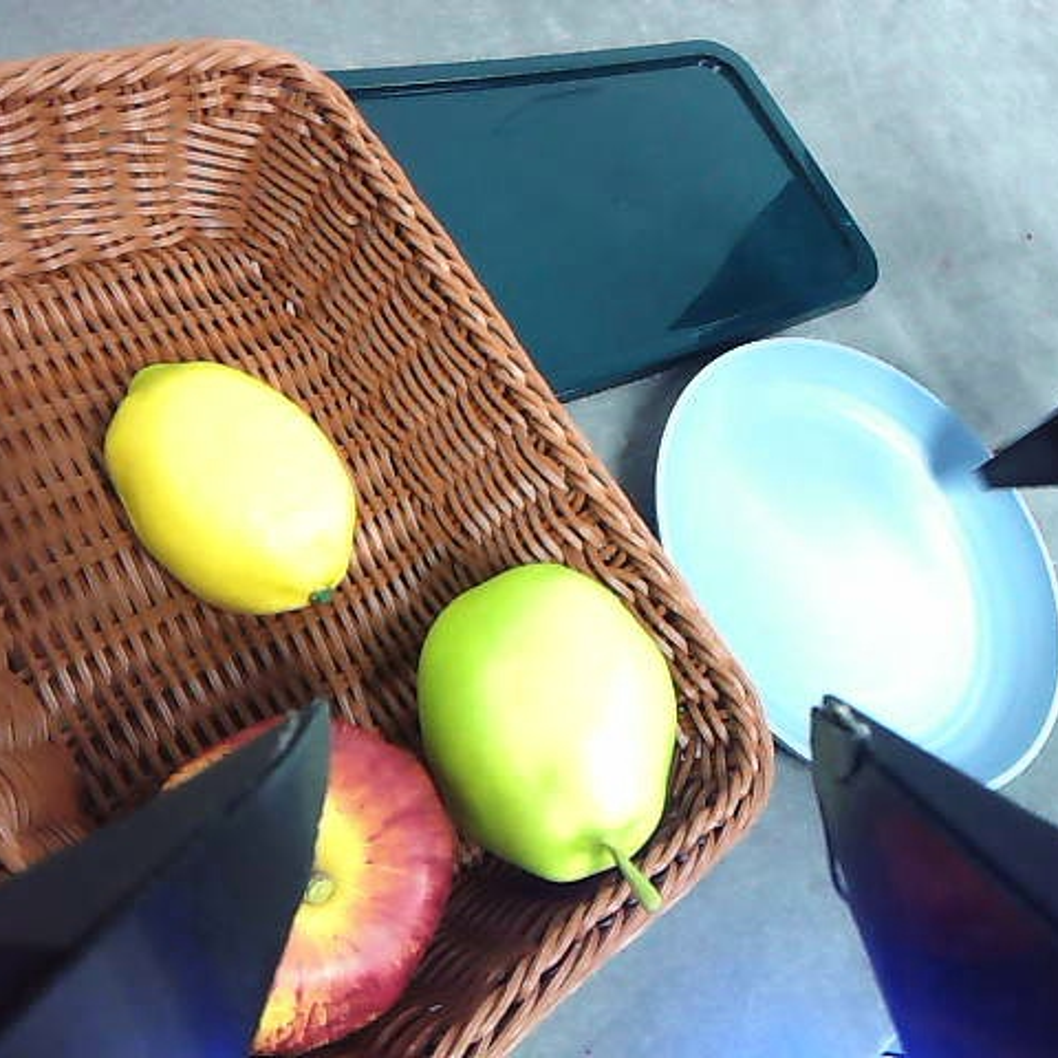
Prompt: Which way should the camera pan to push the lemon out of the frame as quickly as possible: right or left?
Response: Right.

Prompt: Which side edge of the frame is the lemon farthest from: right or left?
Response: Right.

